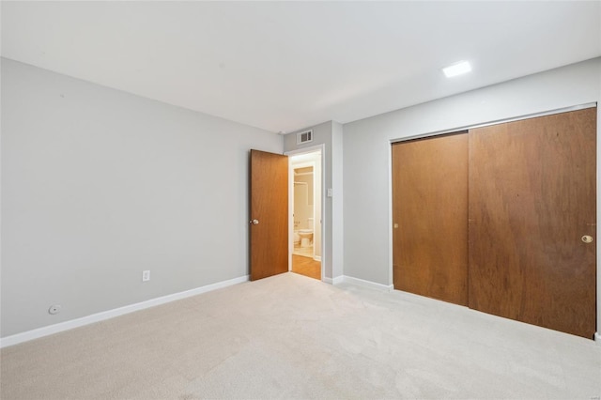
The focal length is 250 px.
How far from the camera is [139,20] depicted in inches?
70.2

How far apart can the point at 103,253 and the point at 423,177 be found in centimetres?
384

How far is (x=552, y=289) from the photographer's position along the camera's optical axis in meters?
2.42

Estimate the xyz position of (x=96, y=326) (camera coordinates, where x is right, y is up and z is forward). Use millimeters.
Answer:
(-2045, -1265, 2543)

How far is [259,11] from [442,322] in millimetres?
3196

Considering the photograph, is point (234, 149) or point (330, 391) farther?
point (234, 149)

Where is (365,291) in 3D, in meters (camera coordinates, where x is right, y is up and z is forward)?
(0.91, -1.28, 3.54)

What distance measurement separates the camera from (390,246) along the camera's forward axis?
3.54 m

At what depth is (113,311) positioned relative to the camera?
2758 millimetres

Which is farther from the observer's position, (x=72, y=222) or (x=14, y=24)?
(x=72, y=222)

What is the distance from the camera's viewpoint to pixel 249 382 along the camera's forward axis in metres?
1.74

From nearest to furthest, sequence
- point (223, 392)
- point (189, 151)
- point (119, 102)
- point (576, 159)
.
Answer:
point (223, 392) < point (576, 159) < point (119, 102) < point (189, 151)

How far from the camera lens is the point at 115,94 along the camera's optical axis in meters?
2.81

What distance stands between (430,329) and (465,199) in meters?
1.50

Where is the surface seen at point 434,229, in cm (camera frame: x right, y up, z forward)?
(168, -37, 319)

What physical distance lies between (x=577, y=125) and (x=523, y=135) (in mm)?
375

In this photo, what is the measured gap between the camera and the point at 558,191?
2393 millimetres

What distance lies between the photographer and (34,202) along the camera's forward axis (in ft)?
7.66

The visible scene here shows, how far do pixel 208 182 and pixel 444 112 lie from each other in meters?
3.20

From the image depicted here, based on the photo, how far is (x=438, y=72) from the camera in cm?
250

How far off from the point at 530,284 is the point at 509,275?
0.56 feet

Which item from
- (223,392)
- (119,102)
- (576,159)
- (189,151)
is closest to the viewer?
(223,392)

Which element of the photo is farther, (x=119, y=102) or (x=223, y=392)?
(x=119, y=102)
